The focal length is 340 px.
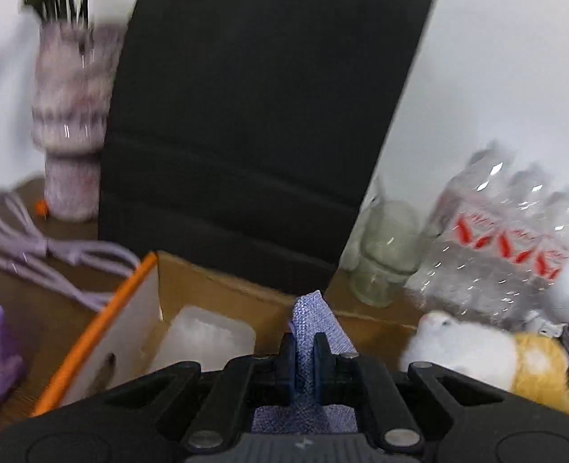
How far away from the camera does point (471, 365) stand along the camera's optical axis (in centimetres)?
13.9

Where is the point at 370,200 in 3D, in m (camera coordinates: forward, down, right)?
(0.382, -0.037, 0.099)

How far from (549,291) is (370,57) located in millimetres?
374

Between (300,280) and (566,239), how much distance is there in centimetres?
34.0

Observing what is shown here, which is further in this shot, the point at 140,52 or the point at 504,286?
the point at 504,286

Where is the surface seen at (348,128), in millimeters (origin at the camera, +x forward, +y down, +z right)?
(254, -82, 49)

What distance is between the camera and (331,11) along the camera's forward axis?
222mm

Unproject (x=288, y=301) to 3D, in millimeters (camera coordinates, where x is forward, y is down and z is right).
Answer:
(254, 53, 3)

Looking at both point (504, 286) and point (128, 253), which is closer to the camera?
point (128, 253)

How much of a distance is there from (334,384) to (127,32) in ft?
1.026

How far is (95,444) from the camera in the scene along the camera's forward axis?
0.160 feet

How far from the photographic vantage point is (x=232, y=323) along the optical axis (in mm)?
243

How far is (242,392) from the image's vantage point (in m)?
0.075

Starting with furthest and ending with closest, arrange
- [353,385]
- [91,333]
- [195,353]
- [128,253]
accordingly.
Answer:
[128,253] > [195,353] > [91,333] > [353,385]

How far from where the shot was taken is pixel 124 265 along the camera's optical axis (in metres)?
0.312

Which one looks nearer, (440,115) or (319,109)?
(319,109)

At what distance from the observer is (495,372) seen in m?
0.138

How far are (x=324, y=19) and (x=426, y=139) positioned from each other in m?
0.190

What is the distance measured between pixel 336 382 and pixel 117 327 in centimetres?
16.1

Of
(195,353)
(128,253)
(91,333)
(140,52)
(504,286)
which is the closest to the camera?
(91,333)

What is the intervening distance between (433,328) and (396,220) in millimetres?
233

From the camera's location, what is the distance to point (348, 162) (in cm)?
26.4

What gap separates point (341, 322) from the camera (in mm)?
255
